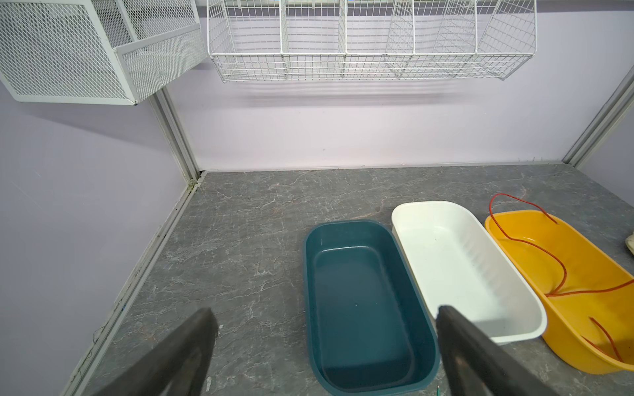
Which way should the camera pan to push the white tray at 465,274 out of the frame as quickly as possible: left or right?
left
With 12 o'clock as straight ahead, which is closer to the direction of the white tray at 465,274 for a viewer at the camera looking where it looks: 9 o'clock or 3 o'clock?
3 o'clock
